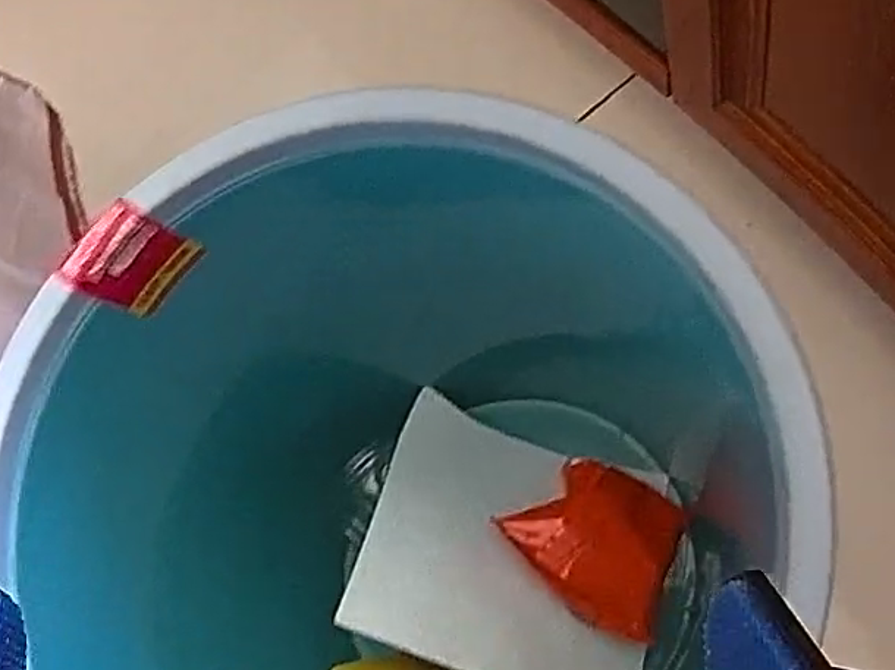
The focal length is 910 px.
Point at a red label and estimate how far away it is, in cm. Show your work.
Position in the image: (129, 264)
Opposite edges: (101, 299), (158, 222)
Size in the image = sqrt((158 - 101)**2 + (299 - 222)**2) = 96 px
Actual size ~ 2.9 cm
Depth = focal length * actual size / size in the image = 910 * 2.9 / 96 = 27.5 cm
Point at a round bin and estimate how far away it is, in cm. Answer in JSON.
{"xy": [154, 488], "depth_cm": 31.2}
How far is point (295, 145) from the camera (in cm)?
24.8
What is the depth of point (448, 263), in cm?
30.8
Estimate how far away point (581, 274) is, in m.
0.28
